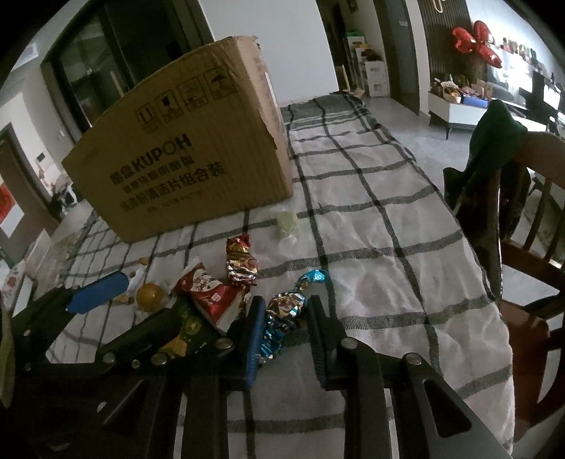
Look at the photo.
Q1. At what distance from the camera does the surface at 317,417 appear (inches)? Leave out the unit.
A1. 3.4

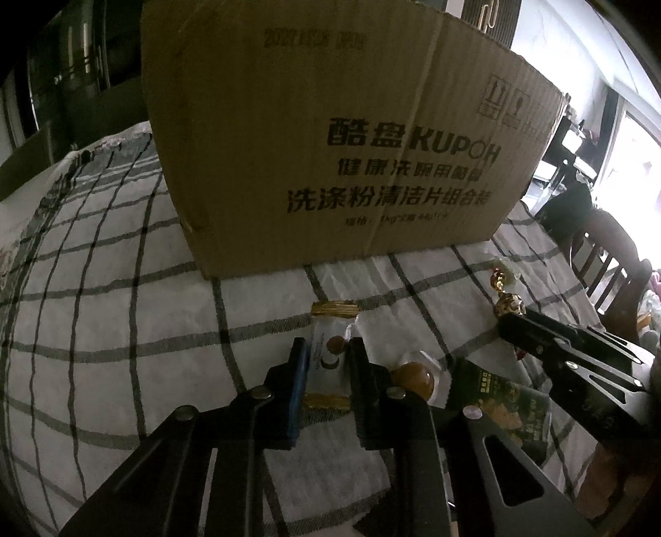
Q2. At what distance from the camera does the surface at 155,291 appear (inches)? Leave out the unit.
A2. 5.4

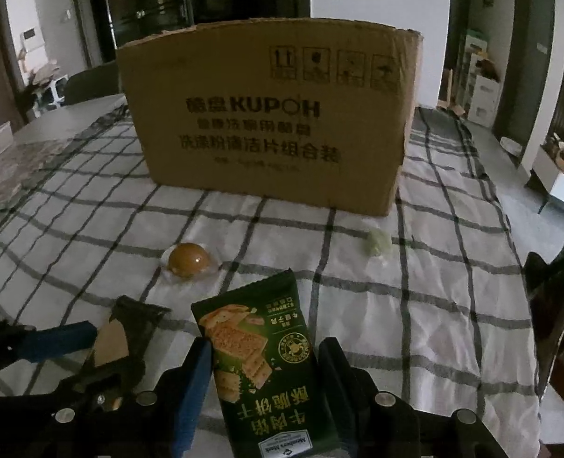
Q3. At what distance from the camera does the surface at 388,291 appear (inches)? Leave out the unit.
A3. 7.2

